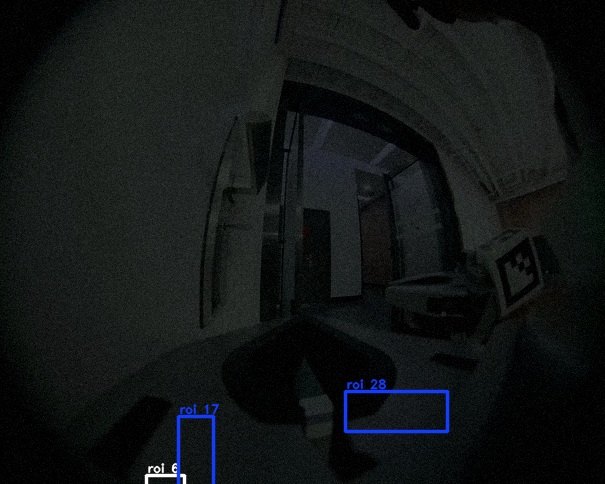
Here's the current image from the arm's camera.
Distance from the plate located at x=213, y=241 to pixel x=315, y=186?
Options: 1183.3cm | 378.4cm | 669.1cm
378.4cm
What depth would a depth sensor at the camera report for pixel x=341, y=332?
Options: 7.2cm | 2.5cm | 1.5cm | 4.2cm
7.2cm
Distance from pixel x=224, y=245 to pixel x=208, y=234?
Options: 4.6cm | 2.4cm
4.6cm
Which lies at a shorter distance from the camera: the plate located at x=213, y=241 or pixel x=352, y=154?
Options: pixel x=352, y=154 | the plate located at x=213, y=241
the plate located at x=213, y=241
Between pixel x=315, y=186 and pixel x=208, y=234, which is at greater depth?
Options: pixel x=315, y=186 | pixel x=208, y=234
pixel x=315, y=186
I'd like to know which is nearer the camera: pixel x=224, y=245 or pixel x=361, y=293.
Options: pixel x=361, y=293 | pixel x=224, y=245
pixel x=224, y=245
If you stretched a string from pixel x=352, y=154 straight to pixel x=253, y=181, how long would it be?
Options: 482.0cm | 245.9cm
482.0cm
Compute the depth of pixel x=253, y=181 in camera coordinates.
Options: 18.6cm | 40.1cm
18.6cm
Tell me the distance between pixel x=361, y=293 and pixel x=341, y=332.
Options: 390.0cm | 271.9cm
390.0cm
